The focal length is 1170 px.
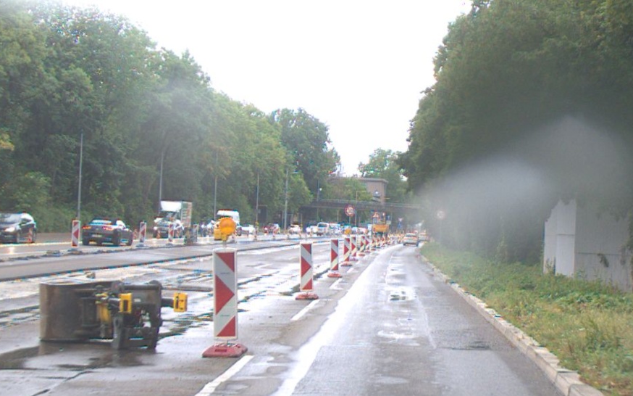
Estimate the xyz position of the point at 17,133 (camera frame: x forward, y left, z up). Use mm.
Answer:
(78078, 19239, 3932)

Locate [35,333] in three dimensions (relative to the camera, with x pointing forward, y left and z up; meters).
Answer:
(16.56, 3.86, -1.78)

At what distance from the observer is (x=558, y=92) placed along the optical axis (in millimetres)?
28518

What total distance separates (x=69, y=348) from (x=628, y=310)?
10589 millimetres

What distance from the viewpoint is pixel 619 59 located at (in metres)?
27.4

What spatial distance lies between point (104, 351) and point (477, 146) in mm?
42142

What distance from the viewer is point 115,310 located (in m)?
14.9

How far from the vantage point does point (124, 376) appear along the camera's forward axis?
12.3m

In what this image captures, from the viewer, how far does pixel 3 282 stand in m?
28.0

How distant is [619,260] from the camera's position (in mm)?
31740

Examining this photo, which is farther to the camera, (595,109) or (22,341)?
(595,109)

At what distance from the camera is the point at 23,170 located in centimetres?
8234

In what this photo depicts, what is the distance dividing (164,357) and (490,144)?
33.8m

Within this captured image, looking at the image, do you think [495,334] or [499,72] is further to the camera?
[499,72]

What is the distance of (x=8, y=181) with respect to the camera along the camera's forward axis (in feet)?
256

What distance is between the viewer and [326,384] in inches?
473

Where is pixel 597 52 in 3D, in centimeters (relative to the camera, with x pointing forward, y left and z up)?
(2769, -674, 333)

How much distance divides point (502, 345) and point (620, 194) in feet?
36.4

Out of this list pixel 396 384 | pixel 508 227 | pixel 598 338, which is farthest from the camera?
pixel 508 227

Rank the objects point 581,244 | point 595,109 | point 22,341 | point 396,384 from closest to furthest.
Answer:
1. point 396,384
2. point 22,341
3. point 595,109
4. point 581,244

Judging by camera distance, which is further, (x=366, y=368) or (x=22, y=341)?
(x=22, y=341)

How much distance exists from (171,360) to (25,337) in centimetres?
280

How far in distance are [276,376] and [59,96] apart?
2542 inches
